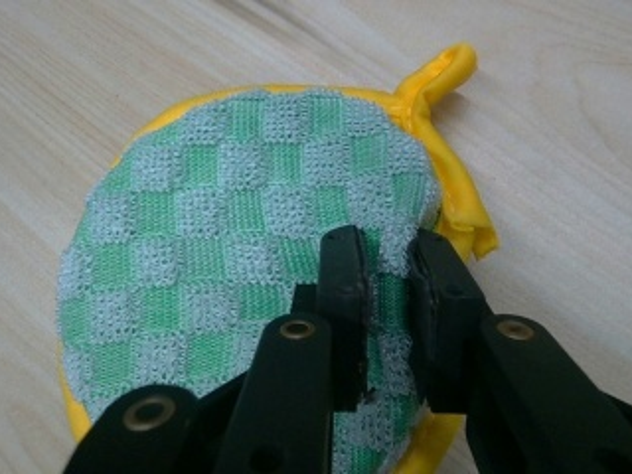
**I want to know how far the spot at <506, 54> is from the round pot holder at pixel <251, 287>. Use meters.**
About 0.110 meters apart.

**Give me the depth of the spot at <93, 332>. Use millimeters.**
About 112 millimeters from the camera.

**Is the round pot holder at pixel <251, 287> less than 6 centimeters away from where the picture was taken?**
nope

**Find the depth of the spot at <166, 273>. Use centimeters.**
Depth: 11.2 centimeters.

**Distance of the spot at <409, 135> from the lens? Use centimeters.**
Around 9.7 centimeters.

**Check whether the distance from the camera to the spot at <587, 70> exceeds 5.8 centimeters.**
yep

